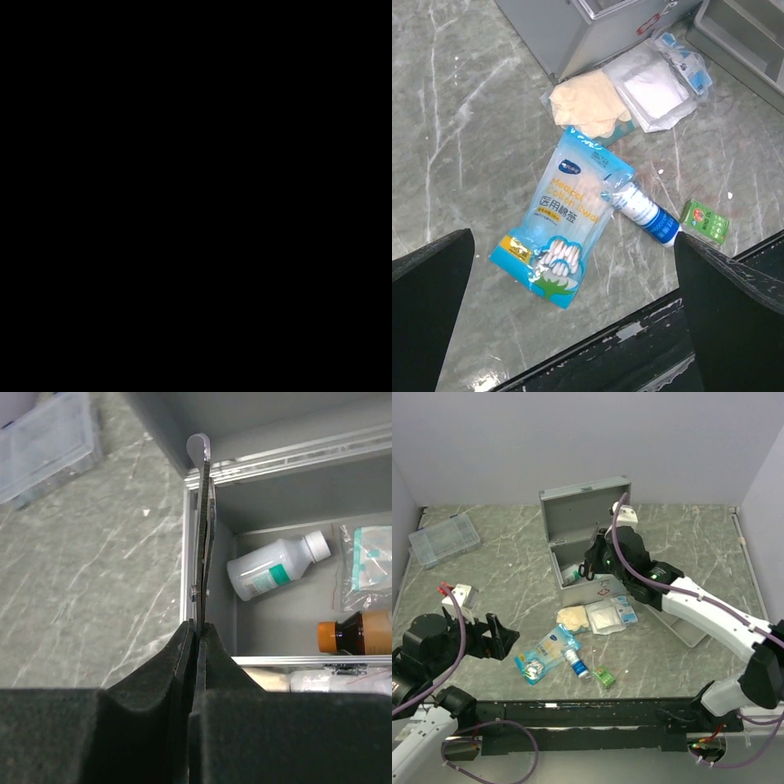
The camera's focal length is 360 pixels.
closer to viewer the bottles @ [276, 563] vs the spot at [11, 464]: bottles @ [276, 563]
farthest of the spot at [129, 422] and the spot at [214, 440]: spot at [129, 422]
camera distance the spot at [7, 641] minus the spot at [95, 635] (centimetres): 7
the bottles @ [276, 563] ↔ the spot at [7, 641] distance (centimetres): 44
camera-to-spot at [224, 466] distance (centimetres): 31
the spot at [68, 511] z-depth (centimetres): 56
